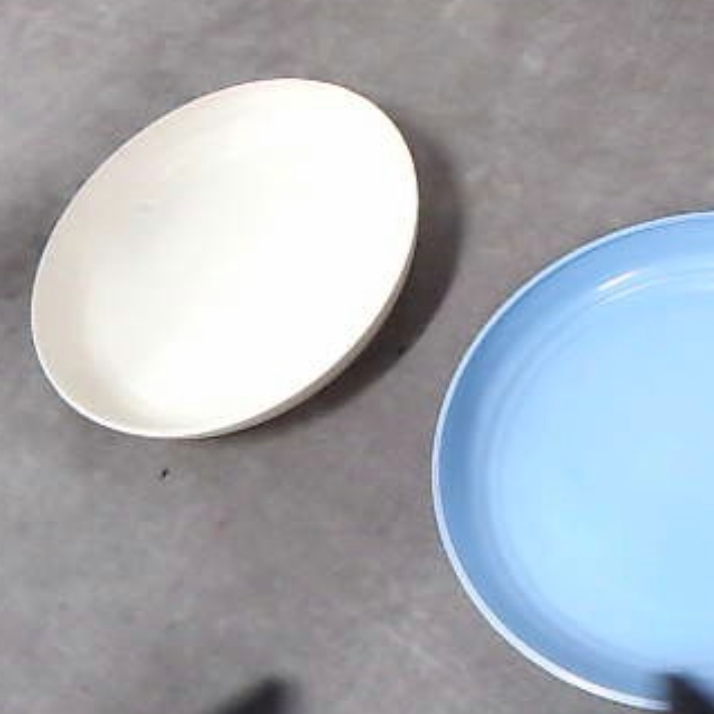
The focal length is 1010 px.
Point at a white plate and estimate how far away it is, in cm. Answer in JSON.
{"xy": [231, 256], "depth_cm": 49.9}
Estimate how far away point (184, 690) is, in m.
0.411
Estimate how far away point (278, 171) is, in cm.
51.1
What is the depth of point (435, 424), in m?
0.430
